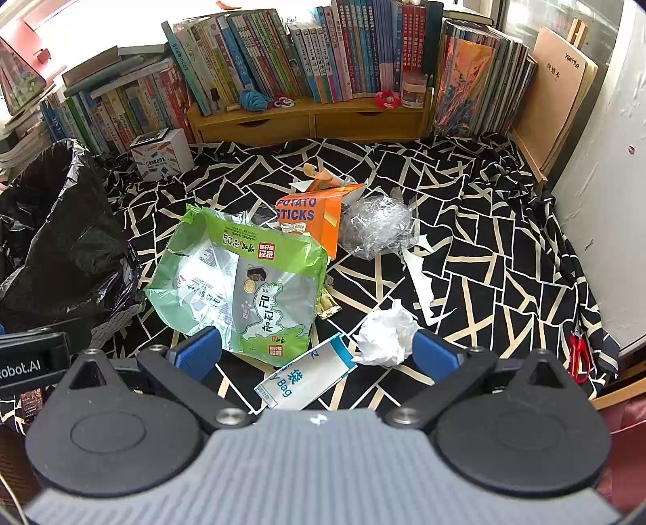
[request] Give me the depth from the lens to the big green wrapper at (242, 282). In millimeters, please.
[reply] Around 332 millimeters.
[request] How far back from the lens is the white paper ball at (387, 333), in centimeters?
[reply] Around 33.4 centimeters.
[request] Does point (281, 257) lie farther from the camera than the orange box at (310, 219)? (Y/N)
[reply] N.
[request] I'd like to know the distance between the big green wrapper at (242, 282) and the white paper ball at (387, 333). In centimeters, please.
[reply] Around 17.5 centimeters.
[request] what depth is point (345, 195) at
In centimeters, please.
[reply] Around 41.1 centimeters.
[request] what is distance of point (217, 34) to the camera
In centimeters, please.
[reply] Around 44.3 centimeters.
